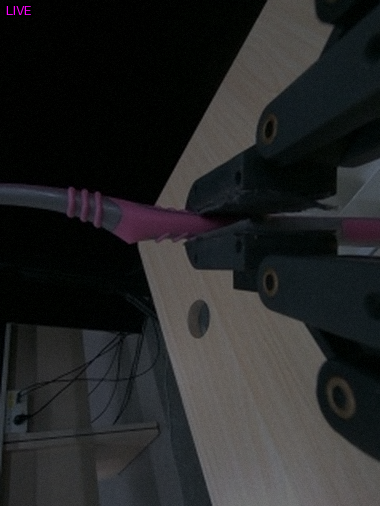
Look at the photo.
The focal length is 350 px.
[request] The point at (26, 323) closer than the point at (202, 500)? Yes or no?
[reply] no
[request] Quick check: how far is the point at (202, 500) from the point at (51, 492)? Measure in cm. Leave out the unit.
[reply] 52.0
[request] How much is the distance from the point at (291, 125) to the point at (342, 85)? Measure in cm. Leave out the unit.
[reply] 1.3
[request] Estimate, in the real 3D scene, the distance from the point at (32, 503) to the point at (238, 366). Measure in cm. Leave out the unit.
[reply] 116.5
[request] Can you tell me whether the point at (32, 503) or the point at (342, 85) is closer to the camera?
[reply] point at (342, 85)
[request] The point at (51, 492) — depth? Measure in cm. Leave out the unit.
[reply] 116.0
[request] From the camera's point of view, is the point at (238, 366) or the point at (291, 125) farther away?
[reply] point at (238, 366)
